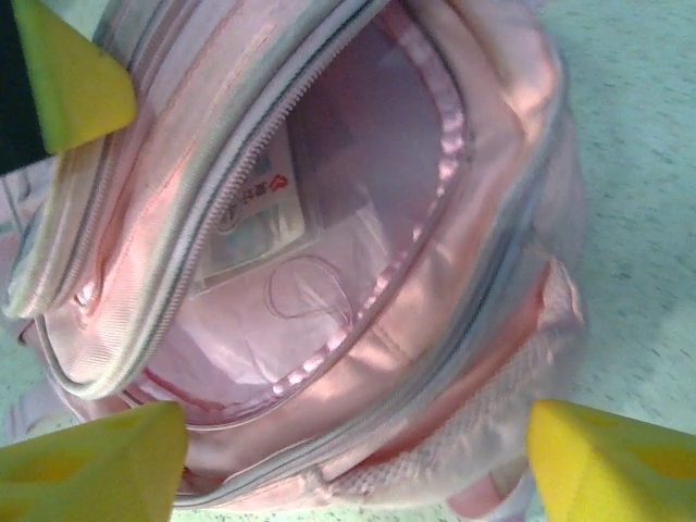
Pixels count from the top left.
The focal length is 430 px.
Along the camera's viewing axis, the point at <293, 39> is 11 cm out.
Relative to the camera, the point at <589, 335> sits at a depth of 21 cm.
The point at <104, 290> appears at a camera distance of 15 cm.
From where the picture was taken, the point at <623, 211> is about 23 cm away.
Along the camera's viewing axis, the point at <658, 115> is 24 cm out.
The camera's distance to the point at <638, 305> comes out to 21 cm.
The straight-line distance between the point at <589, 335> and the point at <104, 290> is 22 cm.
